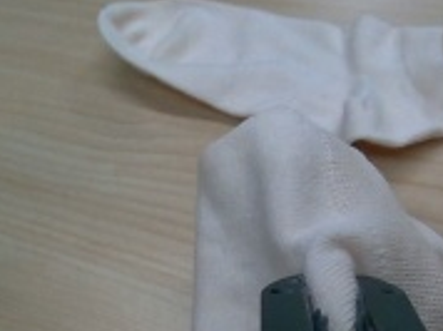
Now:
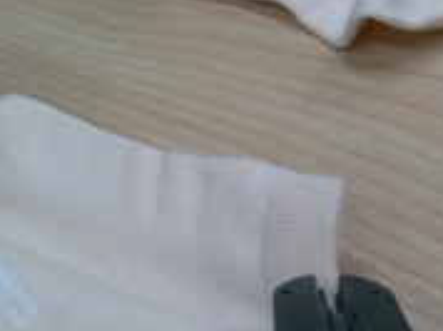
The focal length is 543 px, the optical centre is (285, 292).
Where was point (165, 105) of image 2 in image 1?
[171, 224]
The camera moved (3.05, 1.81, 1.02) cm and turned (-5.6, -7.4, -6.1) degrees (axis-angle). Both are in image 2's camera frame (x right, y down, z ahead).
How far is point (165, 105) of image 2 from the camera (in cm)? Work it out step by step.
In image 1: (171, 224)
Lens distortion: small
Without the rotation = (171, 224) rotated by (5.6, 7.4, 6.1) degrees = (252, 163)
Parallax in x = 252 - 165 = 87 px
Pixels from centre = 252 - 285 = -33 px
Depth = (focal length × move right - pixels from centre × move ahead) / parallax = (543 × 3.05 - (-33) × 1.02) / 87 = (1656.15 - (-33.66)) / 87 = 1689.81 / 87 = 19.4 cm
